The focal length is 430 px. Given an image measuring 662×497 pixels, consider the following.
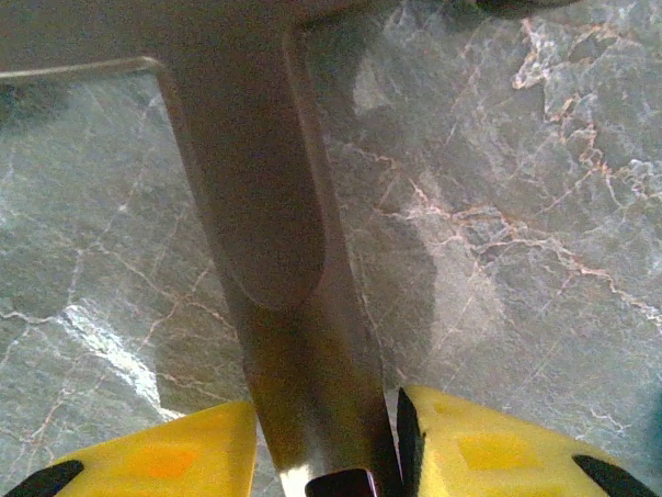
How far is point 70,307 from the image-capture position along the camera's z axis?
0.268ft

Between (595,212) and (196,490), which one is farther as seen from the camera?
(595,212)

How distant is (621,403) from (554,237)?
54 mm

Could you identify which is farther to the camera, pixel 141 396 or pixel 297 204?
pixel 141 396

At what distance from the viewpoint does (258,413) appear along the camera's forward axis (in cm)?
7.7

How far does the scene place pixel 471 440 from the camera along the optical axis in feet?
0.225

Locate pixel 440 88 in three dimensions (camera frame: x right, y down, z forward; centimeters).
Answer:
(1.9, -2.8, 7.6)

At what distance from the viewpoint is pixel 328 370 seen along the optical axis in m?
0.072

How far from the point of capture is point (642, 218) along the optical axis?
91mm

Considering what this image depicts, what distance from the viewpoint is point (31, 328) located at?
0.082 meters

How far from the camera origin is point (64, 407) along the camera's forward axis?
0.090 m

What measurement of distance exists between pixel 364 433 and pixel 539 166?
0.060m

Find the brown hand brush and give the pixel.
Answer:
[271, 206]

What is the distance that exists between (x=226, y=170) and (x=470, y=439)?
0.056 metres

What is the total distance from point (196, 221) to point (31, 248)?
0.030 metres

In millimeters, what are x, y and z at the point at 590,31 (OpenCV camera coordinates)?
(45, -38, 75)

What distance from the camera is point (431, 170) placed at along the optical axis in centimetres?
8.1
